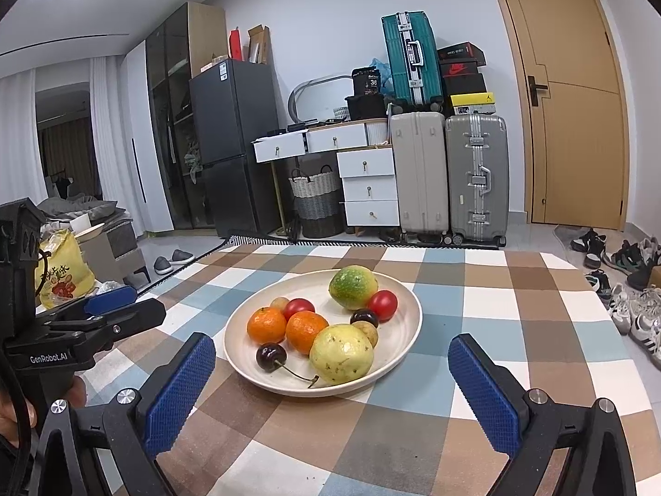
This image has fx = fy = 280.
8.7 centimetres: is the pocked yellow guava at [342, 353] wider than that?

No

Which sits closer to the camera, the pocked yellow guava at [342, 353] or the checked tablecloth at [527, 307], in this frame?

pocked yellow guava

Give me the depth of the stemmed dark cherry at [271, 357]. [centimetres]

26.5

